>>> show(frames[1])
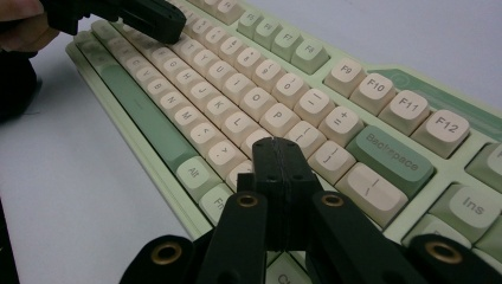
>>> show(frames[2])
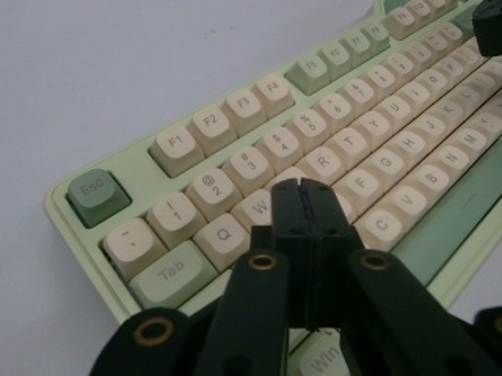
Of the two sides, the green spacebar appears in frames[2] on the right.
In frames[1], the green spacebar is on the left.
